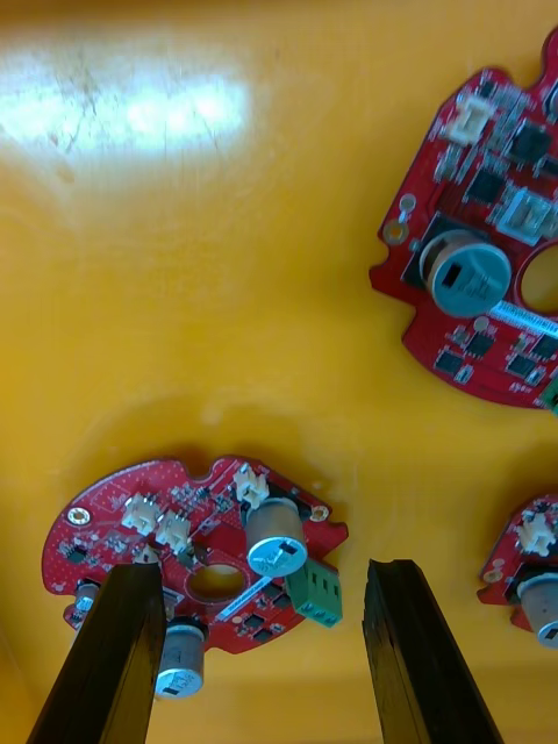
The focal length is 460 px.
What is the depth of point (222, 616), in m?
0.155
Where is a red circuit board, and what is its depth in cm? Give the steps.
Position in the image: (438, 184)
Endpoints: (463, 85), (463, 390)
Apparent size = 390 - 85 = 305 px
True size ~ 7.4 cm
Depth = focal length * true size / apparent size = 460 * 7.4 / 305 = 11.2 cm
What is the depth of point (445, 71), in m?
0.101
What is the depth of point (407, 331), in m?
0.120
